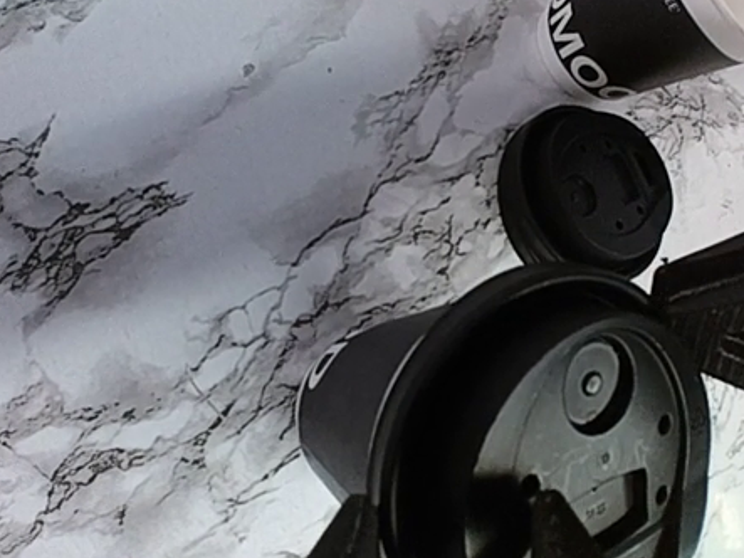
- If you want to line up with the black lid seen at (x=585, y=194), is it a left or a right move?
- right
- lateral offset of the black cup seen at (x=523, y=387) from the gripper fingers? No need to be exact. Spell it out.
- right by one centimetre
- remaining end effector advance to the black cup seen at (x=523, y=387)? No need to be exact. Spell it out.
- one centimetre
